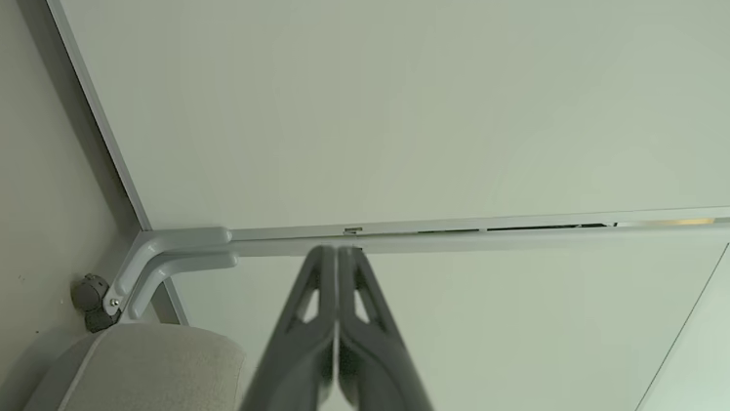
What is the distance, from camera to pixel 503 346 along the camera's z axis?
3.786ft

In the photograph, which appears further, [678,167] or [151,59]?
[678,167]

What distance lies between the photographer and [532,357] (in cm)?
118.3

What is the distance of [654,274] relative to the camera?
1025 mm

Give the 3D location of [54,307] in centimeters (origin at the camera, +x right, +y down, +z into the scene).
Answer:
(-50.1, 16.3, 71.6)

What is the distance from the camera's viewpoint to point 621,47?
742mm

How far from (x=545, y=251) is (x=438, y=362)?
0.400 metres

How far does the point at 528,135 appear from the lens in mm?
828

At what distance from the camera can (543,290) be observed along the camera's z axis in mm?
1047

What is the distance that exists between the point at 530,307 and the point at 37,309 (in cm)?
95.6

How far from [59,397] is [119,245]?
1.323 feet

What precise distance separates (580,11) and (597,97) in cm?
14.4

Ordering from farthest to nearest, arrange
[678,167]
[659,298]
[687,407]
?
[687,407] > [659,298] > [678,167]

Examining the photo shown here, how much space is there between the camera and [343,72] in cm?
75.6

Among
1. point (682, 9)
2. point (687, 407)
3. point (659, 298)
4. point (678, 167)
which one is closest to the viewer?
point (682, 9)

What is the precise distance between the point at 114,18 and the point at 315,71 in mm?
308

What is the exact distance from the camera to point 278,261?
3.214ft

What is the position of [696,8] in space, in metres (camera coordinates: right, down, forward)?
(0.461, -0.274, 0.710)

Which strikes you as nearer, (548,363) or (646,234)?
(646,234)

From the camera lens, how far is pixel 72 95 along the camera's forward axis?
2.651ft

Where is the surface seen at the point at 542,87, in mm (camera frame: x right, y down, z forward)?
(273, -182, 779)

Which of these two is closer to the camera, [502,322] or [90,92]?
[90,92]

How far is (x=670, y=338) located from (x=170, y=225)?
1159 mm
